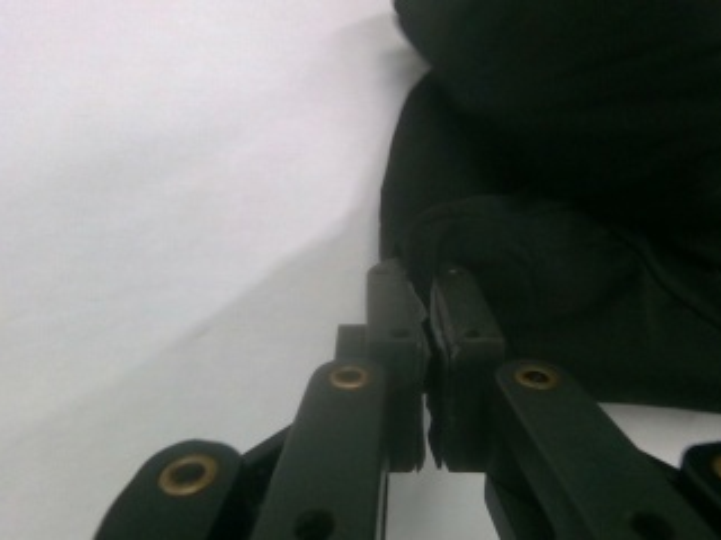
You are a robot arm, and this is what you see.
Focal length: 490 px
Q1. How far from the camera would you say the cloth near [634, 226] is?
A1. 16.3 cm

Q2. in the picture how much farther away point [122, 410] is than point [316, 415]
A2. 4.5 cm

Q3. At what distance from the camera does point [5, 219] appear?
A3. 12.4 cm

